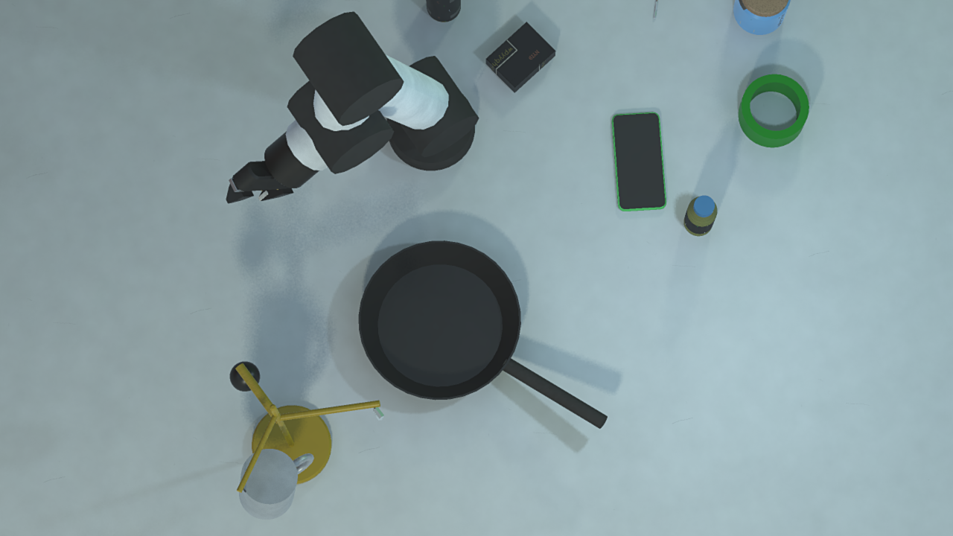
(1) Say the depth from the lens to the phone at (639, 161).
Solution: approximately 3.69 m
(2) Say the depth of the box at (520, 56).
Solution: approximately 3.71 m
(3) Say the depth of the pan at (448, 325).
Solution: approximately 3.64 m
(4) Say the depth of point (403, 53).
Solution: approximately 3.74 m
